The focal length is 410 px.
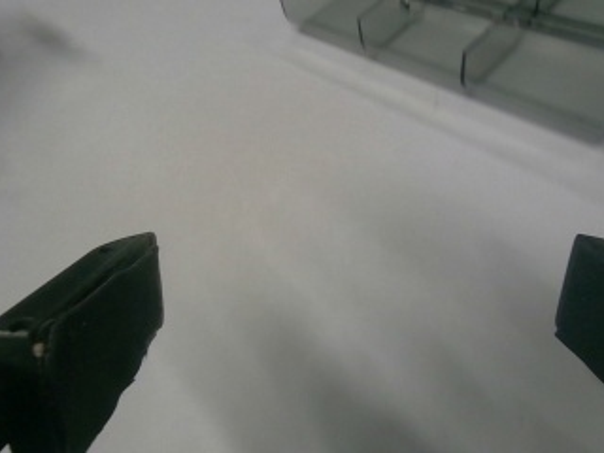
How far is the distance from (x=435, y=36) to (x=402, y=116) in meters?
0.058

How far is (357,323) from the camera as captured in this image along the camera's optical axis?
0.467 ft

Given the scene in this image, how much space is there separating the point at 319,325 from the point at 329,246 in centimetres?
3.2

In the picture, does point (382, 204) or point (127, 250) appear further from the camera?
point (382, 204)

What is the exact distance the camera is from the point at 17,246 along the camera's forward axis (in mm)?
204

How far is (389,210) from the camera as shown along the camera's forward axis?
165 mm

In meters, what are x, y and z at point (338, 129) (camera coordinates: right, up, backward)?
(0.018, 0.047, -0.197)

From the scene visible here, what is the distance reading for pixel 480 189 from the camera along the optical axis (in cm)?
16.0

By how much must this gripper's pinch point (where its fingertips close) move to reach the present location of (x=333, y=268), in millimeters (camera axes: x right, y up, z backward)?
(-1, -10, -44)

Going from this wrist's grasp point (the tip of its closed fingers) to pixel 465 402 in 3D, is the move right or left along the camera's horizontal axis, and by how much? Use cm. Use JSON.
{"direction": "right", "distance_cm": 3.6}

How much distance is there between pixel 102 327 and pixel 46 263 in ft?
0.502

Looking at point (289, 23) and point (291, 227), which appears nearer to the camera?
point (291, 227)

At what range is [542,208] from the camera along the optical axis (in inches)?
5.88

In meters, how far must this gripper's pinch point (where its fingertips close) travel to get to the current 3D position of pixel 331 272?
0.045

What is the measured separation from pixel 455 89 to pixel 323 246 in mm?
101

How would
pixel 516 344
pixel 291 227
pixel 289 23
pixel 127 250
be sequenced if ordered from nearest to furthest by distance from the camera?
pixel 127 250 → pixel 516 344 → pixel 291 227 → pixel 289 23

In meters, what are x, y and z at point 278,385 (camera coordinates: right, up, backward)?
(-0.008, -0.053, -0.137)

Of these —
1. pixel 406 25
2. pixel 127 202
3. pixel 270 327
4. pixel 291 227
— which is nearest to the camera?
pixel 270 327

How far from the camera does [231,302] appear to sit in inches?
6.25

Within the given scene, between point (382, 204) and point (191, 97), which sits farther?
point (191, 97)

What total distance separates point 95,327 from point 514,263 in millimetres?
131

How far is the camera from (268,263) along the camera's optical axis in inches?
6.48

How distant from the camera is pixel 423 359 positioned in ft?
0.427

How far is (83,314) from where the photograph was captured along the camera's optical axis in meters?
0.063

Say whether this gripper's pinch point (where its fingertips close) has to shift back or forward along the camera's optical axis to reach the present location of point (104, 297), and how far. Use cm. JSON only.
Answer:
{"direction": "back", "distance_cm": 4.4}

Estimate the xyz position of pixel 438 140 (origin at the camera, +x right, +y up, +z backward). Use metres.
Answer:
(0.060, 0.038, -0.179)

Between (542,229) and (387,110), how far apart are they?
0.294ft
